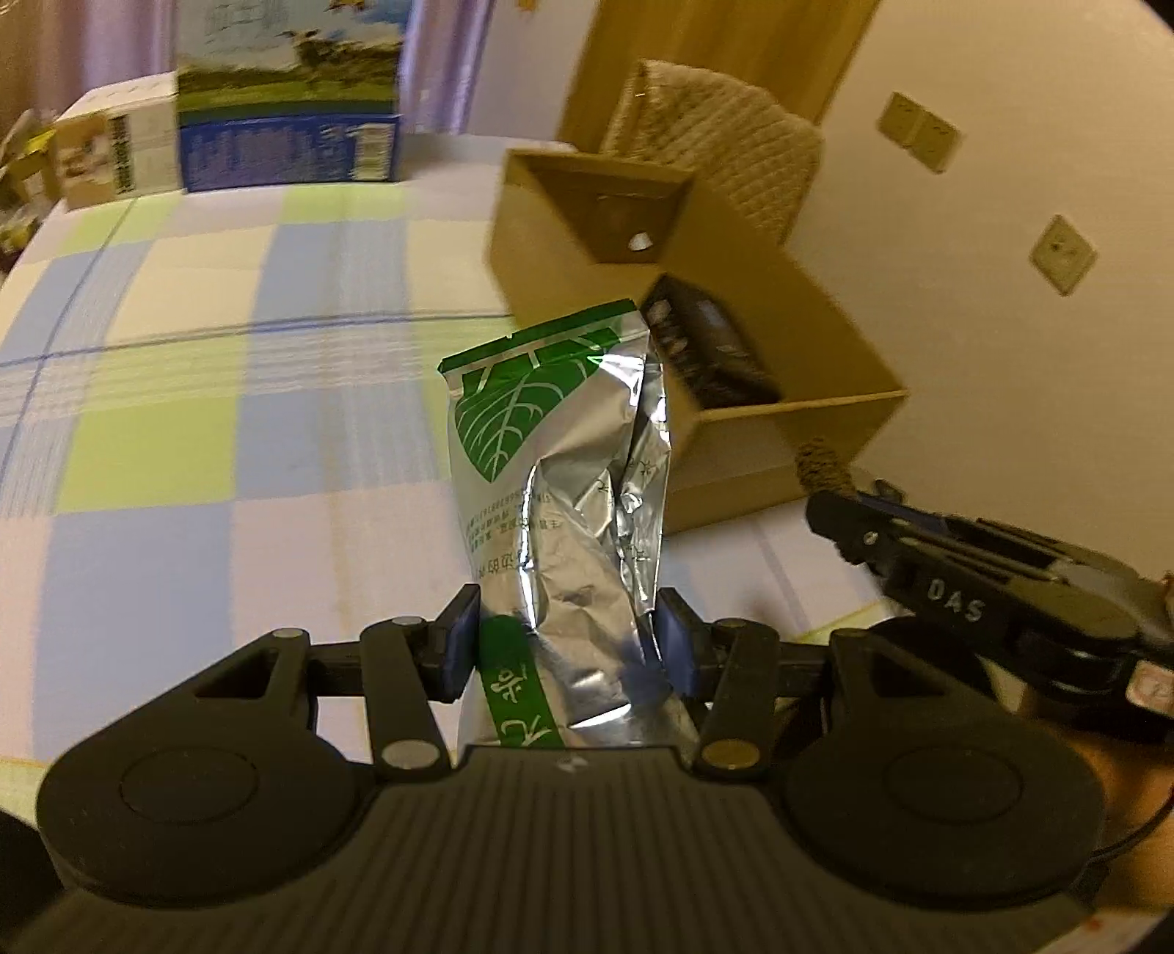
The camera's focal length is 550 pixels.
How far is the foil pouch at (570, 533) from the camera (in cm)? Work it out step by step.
Actual size ≈ 5.5 cm
Opposite edges: (464, 539), (661, 529)
Size in the image = √((661 - 464)² + (539 - 529)²) = 197 px
Depth = focal length · actual size / size in the image = 550 · 5.5 / 197 = 15.4 cm
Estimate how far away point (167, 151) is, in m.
0.432
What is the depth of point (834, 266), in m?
0.896
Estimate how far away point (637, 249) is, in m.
0.576
